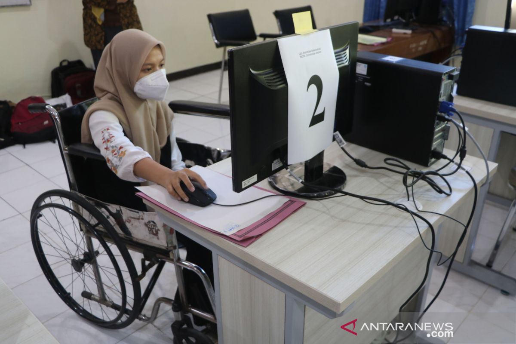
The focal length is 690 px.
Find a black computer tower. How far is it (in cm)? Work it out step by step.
Location: (400, 106)
Edges: (382, 54), (420, 164)
Apparent size = √((420 − 382)² + (164 − 54)²) = 116 px
Actual size ≈ 28.8 cm
Depth = focal length × actual size / apparent size = 690 × 28.8 / 116 = 171.3 cm
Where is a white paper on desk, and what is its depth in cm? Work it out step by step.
Location: (224, 197)
Edges: (136, 188), (278, 207)
Apparent size = √((278 − 136)² + (207 − 188)²) = 143 px
Actual size ≈ 32.2 cm
Depth = focal length × actual size / apparent size = 690 × 32.2 / 143 = 155.4 cm
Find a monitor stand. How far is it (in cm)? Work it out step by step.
Location: (310, 176)
Edges: (269, 182), (345, 175)
Apparent size = √((345 − 269)² + (182 − 175)²) = 76 px
Actual size ≈ 18.1 cm
Depth = focal length × actual size / apparent size = 690 × 18.1 / 76 = 164.3 cm
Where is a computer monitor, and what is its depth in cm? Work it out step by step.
Location: (273, 113)
Edges: (239, 191), (320, 29)
Apparent size = √((320 − 239)² + (191 − 29)²) = 181 px
Actual size ≈ 38.2 cm
Depth = focal length × actual size / apparent size = 690 × 38.2 / 181 = 145.6 cm
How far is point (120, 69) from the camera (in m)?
1.84
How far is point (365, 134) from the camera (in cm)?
182.6
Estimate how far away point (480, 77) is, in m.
2.21
